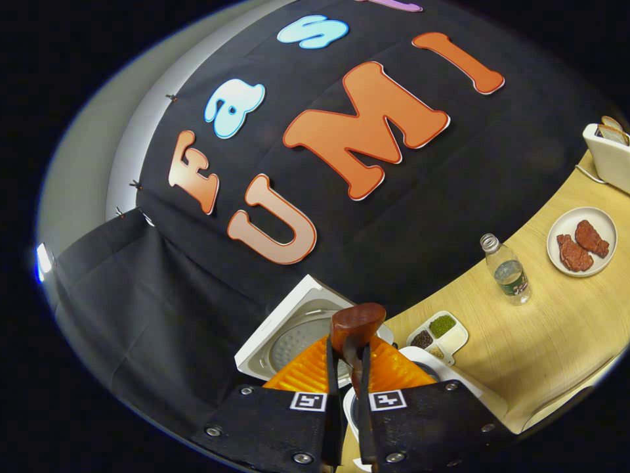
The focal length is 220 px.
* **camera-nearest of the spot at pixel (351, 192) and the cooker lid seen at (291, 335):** cooker lid seen at (291, 335)
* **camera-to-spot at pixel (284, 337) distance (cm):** 27.7
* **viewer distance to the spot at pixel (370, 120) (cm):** 43.9
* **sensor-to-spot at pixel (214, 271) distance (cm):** 86.6
